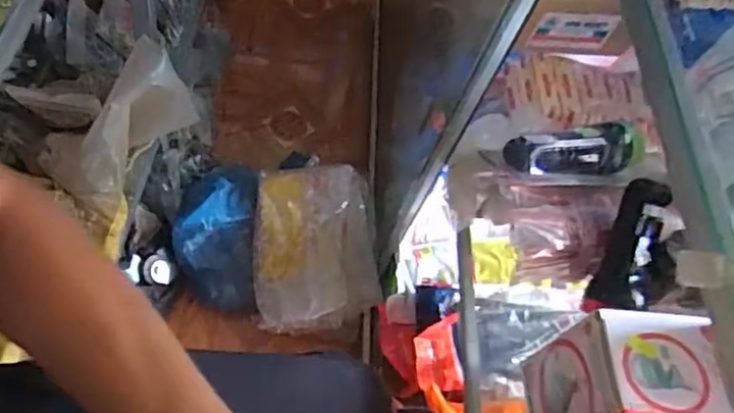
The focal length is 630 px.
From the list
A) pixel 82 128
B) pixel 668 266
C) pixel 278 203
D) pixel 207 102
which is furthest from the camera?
pixel 207 102

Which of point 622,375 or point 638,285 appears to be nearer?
point 622,375

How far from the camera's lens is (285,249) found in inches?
43.87

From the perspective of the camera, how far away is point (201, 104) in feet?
4.24

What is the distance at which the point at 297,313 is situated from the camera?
1.05 meters

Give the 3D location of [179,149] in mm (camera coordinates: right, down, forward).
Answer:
(-376, -115, 1209)

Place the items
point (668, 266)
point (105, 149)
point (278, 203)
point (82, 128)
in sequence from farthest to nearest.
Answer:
point (278, 203) → point (82, 128) → point (105, 149) → point (668, 266)

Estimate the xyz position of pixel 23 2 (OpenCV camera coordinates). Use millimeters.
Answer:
(-289, -174, 480)

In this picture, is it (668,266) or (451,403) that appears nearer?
(668,266)

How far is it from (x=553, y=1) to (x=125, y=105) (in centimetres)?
60.2

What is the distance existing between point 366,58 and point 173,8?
25.86 inches

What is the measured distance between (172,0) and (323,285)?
2.027ft

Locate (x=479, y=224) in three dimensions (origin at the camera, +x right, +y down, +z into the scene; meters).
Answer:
(0.167, 0.027, 1.070)

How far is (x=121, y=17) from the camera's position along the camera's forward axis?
107.6cm

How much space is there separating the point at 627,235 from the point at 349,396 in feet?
1.19

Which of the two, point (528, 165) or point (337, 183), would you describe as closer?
point (528, 165)

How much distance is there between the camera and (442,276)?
1031 millimetres

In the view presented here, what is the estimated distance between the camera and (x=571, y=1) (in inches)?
35.63

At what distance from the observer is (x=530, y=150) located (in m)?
0.76

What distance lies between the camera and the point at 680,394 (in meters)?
0.57

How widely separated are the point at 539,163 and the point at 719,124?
194mm

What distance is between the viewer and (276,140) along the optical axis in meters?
1.37

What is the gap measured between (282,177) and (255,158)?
0.856 feet
